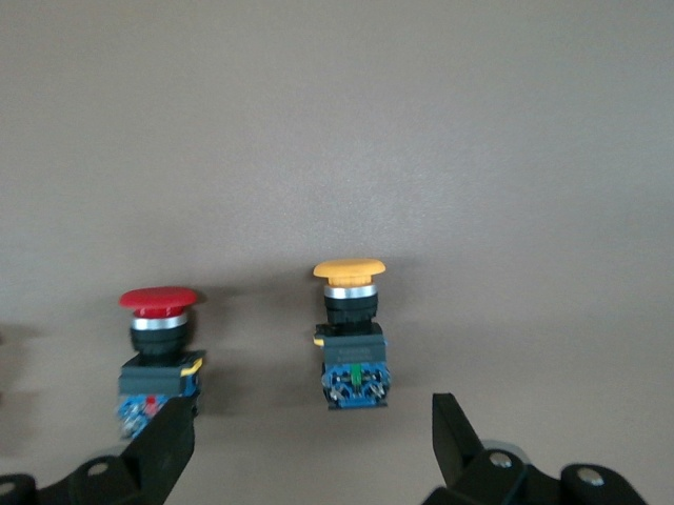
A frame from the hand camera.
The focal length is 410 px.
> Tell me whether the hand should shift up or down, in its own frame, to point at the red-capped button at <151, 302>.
Up
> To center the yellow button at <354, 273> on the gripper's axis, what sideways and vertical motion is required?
Right: 0.8 in, then up: 1.7 in
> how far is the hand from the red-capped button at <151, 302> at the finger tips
Roughly 4.2 in
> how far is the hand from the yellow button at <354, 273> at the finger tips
Roughly 3.0 in
